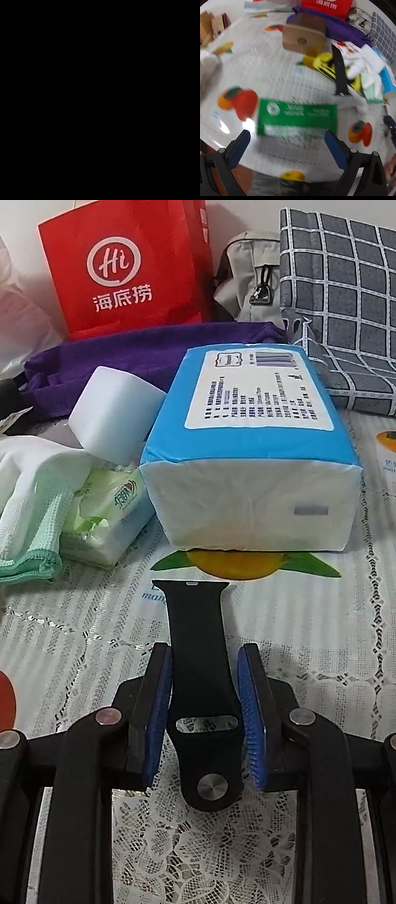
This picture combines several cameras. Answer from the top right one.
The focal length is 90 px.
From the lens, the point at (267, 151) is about 11.2 centimeters away.
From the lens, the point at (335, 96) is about 16.1 centimeters away.
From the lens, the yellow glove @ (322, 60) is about 15.9 centimeters away.
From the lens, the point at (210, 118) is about 10.8 centimeters away.
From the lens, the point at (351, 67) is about 14.6 centimeters away.
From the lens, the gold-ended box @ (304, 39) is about 15.1 centimeters away.
